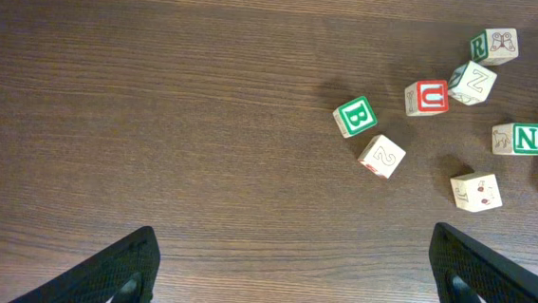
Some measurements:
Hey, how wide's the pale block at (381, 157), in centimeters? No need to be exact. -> Roughly 3 centimeters
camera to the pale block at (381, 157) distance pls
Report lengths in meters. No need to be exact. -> Roughly 0.29 meters
